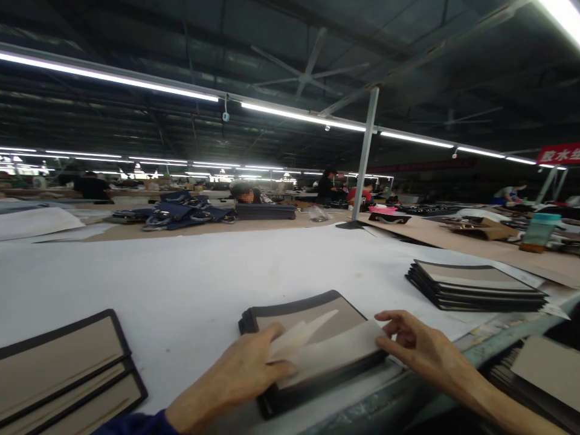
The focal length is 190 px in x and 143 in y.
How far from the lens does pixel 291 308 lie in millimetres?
347

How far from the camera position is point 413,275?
51.7cm

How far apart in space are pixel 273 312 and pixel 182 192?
1331mm

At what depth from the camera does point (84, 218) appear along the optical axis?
1.03 meters

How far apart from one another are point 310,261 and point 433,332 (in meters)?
0.43

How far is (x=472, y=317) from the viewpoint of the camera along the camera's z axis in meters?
0.37

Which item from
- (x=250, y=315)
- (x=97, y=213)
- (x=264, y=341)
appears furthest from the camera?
(x=97, y=213)

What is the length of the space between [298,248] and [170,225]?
758 millimetres

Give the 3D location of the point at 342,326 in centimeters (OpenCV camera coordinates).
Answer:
(8.5, 23.5, 29.8)

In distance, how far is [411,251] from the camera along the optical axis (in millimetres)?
719

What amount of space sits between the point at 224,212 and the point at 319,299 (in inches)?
43.80

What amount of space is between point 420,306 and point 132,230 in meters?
1.25

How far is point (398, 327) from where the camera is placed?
0.27 meters

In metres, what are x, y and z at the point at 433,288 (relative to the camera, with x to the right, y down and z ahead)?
(0.330, 0.215, 0.420)

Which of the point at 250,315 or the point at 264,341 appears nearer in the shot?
the point at 264,341

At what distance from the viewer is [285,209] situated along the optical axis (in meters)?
1.50

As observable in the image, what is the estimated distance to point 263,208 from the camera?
1.48 m

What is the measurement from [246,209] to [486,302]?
1.36 metres

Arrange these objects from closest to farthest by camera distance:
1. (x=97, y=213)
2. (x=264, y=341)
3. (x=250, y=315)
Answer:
(x=264, y=341) < (x=250, y=315) < (x=97, y=213)

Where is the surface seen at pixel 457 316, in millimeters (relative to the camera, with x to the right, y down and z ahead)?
(342, 269, 371)

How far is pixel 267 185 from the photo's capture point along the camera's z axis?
6.12 meters
